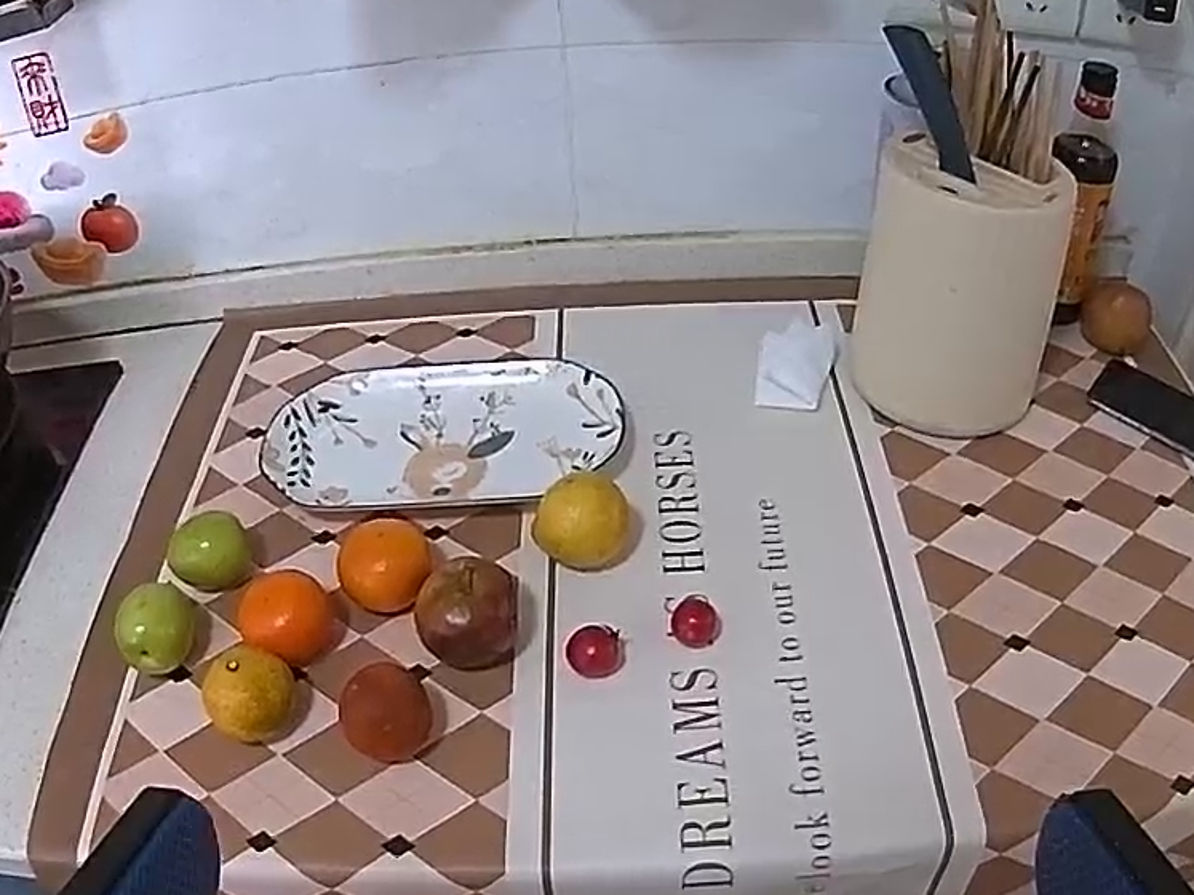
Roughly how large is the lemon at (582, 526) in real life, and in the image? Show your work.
True size ≈ 6.2 cm
Edge pixels: (570, 566), (600, 475)
Size in the image = √((600 - 570)² + (566 - 475)²) = 96 px
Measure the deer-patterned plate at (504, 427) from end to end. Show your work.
True size ≈ 28.0 cm
Edge pixels: (262, 445), (625, 425)
Size in the image = √((625 - 262)² + (445 - 425)²) = 364 px
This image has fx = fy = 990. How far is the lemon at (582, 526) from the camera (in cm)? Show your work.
Depth = focal length × true size / size in the image = 990 × 6.2 / 96 = 63.9 cm
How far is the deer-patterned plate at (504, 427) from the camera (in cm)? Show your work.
Depth = focal length × true size / size in the image = 990 × 28.0 / 364 = 76.2 cm
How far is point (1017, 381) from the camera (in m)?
0.710
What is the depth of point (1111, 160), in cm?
73.1
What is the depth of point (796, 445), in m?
0.743
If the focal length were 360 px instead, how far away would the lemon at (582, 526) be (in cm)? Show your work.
Depth = focal length × true size / size in the image = 360 × 6.2 / 96 = 23.2 cm
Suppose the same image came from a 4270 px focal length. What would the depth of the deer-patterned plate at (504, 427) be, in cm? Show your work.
Depth = focal length × true size / size in the image = 4270 × 28.0 / 364 = 328.5 cm
